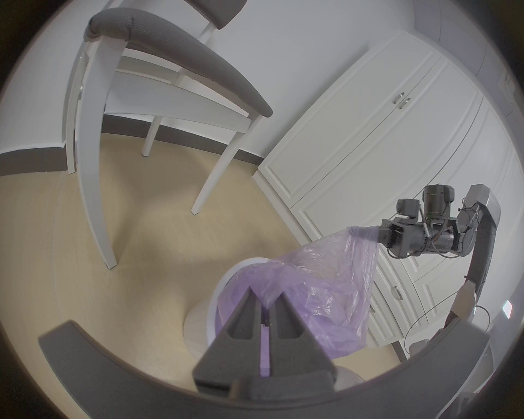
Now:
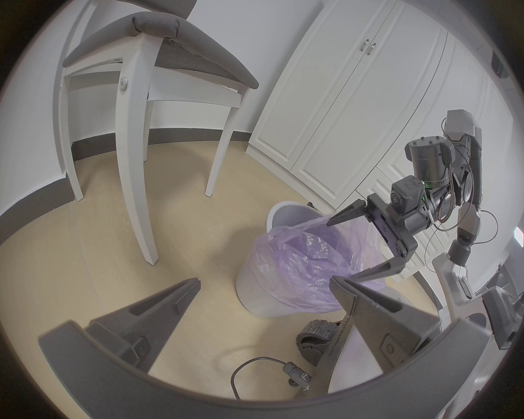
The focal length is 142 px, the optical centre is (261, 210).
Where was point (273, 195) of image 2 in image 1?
[264, 230]
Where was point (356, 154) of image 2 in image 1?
[362, 210]
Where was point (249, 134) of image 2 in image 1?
[261, 160]
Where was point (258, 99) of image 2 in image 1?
[279, 129]
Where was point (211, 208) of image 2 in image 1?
[191, 227]
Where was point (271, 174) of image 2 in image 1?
[270, 206]
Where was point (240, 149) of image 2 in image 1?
[248, 172]
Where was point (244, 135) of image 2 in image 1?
[256, 159]
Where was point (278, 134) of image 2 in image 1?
[289, 168]
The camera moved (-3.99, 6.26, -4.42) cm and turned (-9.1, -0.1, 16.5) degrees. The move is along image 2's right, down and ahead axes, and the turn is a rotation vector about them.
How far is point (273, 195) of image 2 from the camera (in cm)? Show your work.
In image 1: (264, 230)
Lens distortion: small
With the camera's turn undone = (264, 230) rotated by (9.1, 0.1, -16.5) degrees = (267, 206)
Disparity in y = 206 − 195 = 11 px
Pixels from centre = 206 − 210 = -4 px
Depth = (focal length × move down − pixels from centre × move ahead) ÷ disparity = (142 × 6.26 − (-4) × (-4.42)) ÷ 11 = (888.92 − 17.68) ÷ 11 = 871.24 ÷ 11 = 79.2 cm
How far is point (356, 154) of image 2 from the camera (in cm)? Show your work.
In image 1: (362, 210)
Lens distortion: too large to triangulate
Depth by eye ≈ 67.8 cm
